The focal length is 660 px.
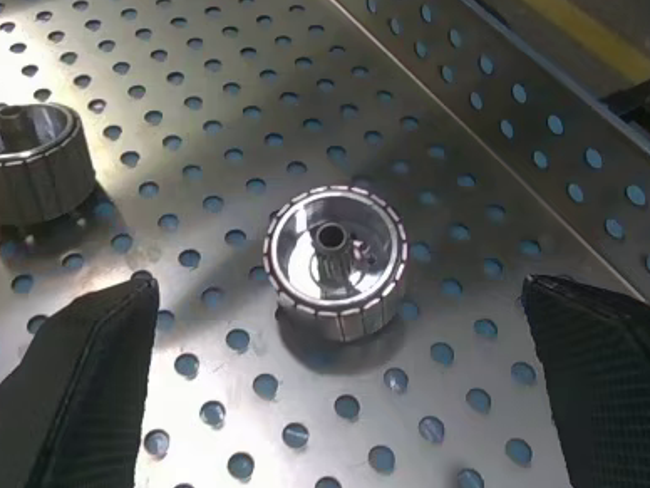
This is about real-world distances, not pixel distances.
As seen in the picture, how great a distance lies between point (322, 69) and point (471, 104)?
0.05 metres

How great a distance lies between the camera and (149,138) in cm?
21.1

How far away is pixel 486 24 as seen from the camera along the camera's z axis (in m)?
0.20

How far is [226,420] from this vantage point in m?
0.16

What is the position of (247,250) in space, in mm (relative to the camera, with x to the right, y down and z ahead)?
(-22, 2, 187)

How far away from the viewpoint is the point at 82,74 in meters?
0.23

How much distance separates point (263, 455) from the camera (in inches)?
5.98

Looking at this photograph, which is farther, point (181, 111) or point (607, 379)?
point (181, 111)

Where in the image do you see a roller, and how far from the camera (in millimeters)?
[334, 260], 161 millimeters

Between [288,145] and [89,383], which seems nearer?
[89,383]

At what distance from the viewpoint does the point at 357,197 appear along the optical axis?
0.558 feet

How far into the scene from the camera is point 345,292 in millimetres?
163

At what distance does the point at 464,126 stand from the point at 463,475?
0.12 m

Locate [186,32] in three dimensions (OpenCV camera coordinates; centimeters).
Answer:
(-5.2, -8.0, 24.4)

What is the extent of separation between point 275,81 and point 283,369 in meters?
0.11

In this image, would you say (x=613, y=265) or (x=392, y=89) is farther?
(x=392, y=89)

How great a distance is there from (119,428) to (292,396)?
86 mm

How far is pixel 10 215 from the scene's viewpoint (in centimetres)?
17.7
